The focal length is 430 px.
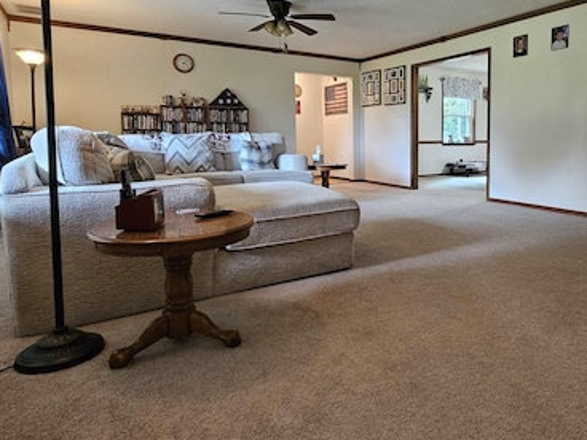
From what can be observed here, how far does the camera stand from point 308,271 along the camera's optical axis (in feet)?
8.79

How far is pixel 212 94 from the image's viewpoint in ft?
21.2

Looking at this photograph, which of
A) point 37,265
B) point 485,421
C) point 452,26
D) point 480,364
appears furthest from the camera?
point 452,26

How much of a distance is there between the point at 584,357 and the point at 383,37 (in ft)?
17.2

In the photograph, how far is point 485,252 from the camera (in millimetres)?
2988

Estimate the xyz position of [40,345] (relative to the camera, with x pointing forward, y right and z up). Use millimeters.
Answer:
(1941, -957, -474)

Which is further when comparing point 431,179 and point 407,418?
point 431,179

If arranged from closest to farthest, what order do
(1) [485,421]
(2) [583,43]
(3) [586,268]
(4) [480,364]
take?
(1) [485,421], (4) [480,364], (3) [586,268], (2) [583,43]

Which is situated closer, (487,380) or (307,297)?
(487,380)

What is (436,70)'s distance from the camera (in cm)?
801

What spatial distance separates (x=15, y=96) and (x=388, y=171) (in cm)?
517

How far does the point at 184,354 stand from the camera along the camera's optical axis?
188 centimetres

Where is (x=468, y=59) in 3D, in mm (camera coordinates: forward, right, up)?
(7102, 3199, 2929)

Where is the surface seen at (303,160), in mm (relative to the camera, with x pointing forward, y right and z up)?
(5227, 169, 750)

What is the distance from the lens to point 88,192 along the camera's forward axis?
7.21 feet

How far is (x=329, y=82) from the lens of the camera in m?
8.49

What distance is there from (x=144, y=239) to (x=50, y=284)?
32.5 inches

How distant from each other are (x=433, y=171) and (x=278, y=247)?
6.78 metres

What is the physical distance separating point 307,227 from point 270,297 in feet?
1.51

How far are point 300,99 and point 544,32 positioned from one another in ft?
18.0

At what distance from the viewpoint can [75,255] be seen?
7.16 feet

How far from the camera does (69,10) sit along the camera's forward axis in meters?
5.10

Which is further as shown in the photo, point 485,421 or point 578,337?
point 578,337
